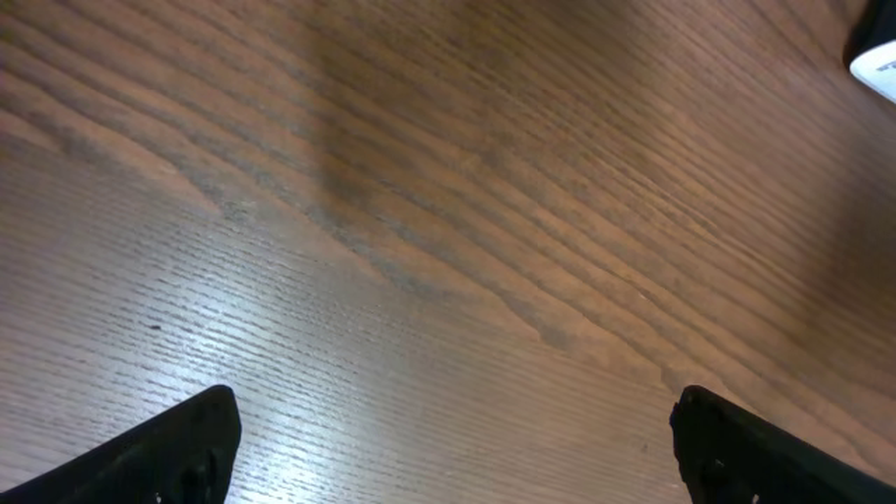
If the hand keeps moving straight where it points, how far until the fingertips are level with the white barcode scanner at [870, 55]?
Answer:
0.182 metres
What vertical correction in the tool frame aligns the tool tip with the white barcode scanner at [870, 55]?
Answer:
Up by 0.061 metres
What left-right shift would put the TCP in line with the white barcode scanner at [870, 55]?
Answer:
Right by 0.215 metres
